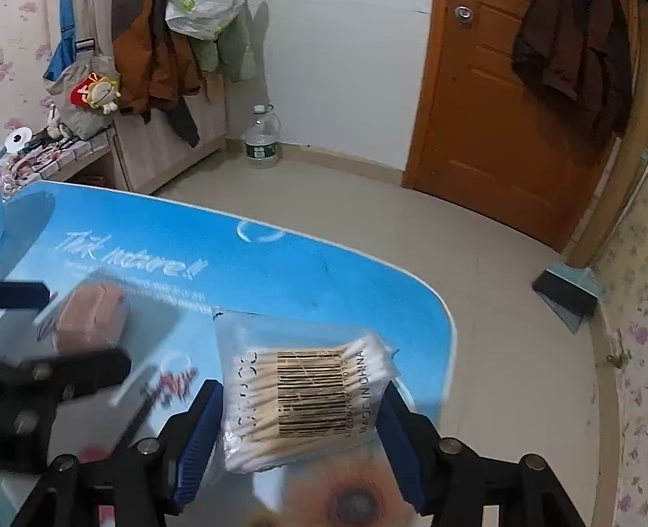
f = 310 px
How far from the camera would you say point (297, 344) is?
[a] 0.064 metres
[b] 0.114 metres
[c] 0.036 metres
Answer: [b] 0.114 metres
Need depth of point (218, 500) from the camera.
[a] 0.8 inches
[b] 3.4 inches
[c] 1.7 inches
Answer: [b] 3.4 inches
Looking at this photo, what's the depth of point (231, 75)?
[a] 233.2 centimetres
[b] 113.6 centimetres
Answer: [b] 113.6 centimetres
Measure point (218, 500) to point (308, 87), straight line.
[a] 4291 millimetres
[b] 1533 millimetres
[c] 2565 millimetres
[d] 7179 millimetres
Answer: [b] 1533 millimetres
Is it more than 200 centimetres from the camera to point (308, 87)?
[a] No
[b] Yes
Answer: [a] No
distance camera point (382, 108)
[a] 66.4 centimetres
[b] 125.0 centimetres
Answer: [b] 125.0 centimetres
